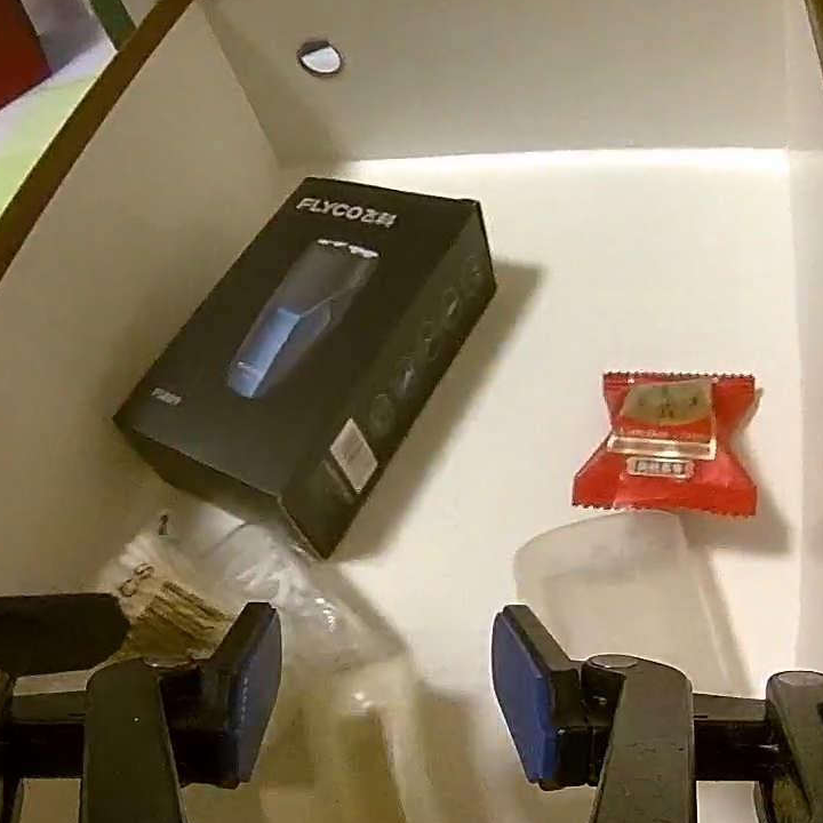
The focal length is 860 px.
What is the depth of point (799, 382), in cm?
26.5
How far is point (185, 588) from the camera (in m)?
0.23
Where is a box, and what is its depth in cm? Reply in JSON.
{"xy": [295, 378], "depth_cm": 27.3}
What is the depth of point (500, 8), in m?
0.30
